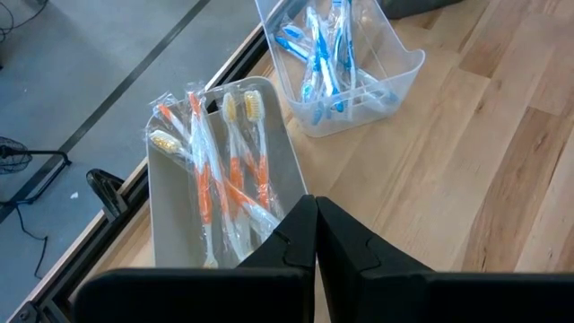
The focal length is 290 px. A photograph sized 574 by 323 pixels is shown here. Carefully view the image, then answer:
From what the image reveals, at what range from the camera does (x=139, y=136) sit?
4.901ft

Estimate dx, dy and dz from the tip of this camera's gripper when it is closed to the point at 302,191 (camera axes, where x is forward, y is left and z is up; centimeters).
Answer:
(17.0, -0.3, -0.8)

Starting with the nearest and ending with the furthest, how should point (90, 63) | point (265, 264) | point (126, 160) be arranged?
point (265, 264) < point (126, 160) < point (90, 63)

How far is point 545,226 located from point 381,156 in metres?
0.160

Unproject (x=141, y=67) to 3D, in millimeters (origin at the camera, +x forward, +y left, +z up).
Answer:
(1712, 875, 570)

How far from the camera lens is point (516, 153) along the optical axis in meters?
0.295

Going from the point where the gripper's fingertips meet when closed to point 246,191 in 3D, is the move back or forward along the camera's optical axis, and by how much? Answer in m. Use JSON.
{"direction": "forward", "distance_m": 0.175}

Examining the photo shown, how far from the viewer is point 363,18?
0.392 metres

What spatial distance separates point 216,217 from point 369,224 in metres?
0.153

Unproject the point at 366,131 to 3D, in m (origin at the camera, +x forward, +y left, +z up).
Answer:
(0.337, -0.090, 0.038)

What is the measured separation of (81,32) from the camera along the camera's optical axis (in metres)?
1.977

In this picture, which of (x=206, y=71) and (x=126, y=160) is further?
(x=206, y=71)

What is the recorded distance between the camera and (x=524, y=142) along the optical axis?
298 millimetres

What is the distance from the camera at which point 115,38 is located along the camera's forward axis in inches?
74.05

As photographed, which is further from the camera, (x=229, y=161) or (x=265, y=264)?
(x=229, y=161)

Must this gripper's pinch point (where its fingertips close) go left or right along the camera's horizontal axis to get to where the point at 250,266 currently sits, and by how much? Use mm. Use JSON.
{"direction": "left", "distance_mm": 18}

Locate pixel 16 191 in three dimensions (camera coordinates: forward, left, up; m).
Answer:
(1.470, 1.392, -0.142)

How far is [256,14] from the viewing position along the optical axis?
1.715 m

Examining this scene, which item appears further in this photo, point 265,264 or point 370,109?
point 370,109

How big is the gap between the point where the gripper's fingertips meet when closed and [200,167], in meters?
0.188

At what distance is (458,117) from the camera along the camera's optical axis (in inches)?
12.71

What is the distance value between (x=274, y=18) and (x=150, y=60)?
5.315 ft

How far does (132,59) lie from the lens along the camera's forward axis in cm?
175.9

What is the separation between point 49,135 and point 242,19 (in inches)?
50.61

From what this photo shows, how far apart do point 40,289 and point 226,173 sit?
0.242 metres

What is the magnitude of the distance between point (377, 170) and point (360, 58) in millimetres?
157

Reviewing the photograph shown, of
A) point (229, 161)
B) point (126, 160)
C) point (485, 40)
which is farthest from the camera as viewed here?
point (126, 160)
